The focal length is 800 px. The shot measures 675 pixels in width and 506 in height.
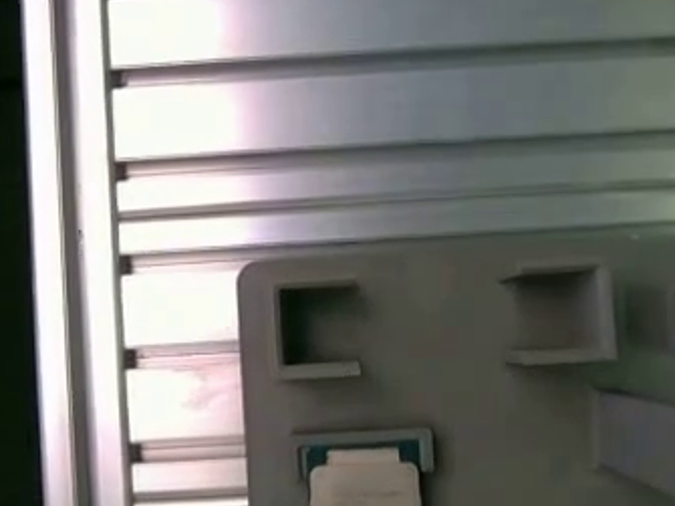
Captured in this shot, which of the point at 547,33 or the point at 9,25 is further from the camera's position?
the point at 9,25

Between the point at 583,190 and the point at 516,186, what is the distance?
2.8cm

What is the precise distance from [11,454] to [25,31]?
37.42 inches

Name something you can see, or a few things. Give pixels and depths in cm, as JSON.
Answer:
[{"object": "grey fixture", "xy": [514, 416], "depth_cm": 32.8}]

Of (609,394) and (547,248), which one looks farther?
(547,248)

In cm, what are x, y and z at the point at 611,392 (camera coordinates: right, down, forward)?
(10.9, 5.5, 31.8)

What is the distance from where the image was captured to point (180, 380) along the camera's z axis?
33.4 cm

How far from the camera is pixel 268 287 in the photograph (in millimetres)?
293

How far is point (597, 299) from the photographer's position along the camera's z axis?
295 millimetres

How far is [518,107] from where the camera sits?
34.6 centimetres

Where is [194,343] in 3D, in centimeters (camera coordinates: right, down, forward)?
(-6.1, 3.9, 33.7)

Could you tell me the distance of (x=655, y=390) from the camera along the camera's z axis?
33.2cm

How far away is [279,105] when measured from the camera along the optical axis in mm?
345

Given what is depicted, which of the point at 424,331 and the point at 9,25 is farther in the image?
the point at 9,25

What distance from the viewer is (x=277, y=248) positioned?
1.116 ft

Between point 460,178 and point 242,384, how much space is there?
0.126 m

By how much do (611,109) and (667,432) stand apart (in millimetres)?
148

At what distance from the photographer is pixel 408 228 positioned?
0.341m
